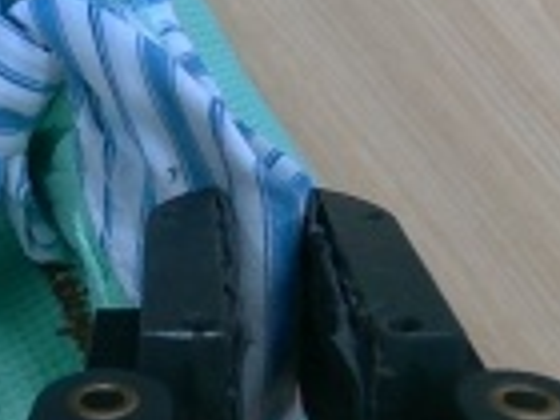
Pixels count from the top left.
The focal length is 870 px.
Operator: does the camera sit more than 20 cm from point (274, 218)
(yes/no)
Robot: no
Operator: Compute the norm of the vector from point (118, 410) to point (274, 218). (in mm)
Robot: approximately 31 mm
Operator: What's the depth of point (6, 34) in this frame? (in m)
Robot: approximately 0.096 m
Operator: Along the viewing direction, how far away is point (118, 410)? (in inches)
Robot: approximately 2.7 in
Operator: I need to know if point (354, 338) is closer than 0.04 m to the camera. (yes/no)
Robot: no
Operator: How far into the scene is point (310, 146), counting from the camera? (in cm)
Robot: approximately 21.0 cm
